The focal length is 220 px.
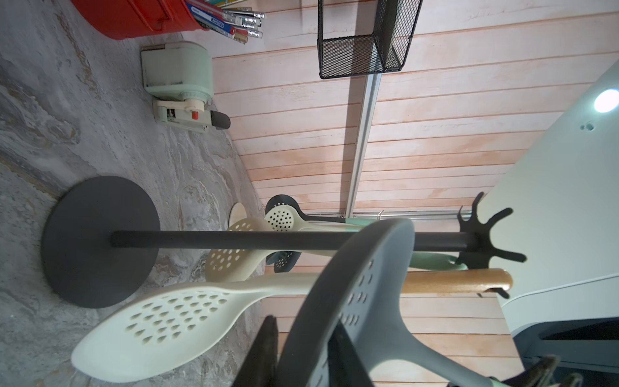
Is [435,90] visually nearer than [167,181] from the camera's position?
No

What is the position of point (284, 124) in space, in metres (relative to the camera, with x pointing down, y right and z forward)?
(-0.179, -0.071, 0.622)

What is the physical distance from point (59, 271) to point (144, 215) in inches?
4.12

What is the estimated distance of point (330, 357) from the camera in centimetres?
7.2

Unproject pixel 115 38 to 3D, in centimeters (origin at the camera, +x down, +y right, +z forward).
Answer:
(-17.1, -22.9, 25.9)

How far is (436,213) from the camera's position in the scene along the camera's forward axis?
0.995 meters

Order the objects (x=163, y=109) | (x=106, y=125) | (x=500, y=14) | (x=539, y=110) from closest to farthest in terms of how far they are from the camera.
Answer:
(x=106, y=125)
(x=163, y=109)
(x=500, y=14)
(x=539, y=110)

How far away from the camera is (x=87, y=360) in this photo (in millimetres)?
139

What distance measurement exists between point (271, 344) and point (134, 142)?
32.1 cm

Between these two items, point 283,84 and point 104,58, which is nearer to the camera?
point 104,58

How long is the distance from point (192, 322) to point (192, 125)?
32.6cm

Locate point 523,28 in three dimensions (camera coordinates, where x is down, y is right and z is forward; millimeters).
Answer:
(-301, 418, 449)

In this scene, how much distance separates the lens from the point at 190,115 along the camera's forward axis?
343 millimetres

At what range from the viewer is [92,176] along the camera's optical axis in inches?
9.12

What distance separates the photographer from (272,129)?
0.633 metres

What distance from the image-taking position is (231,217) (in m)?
0.570

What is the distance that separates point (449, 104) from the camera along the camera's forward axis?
0.586m

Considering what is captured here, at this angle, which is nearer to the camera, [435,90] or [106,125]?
[106,125]

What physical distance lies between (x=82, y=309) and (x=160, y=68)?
0.913 ft

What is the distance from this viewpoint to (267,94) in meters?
0.544

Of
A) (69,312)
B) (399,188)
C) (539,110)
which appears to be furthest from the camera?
(399,188)

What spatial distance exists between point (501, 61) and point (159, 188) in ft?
2.348

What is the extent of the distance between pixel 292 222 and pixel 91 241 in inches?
15.45
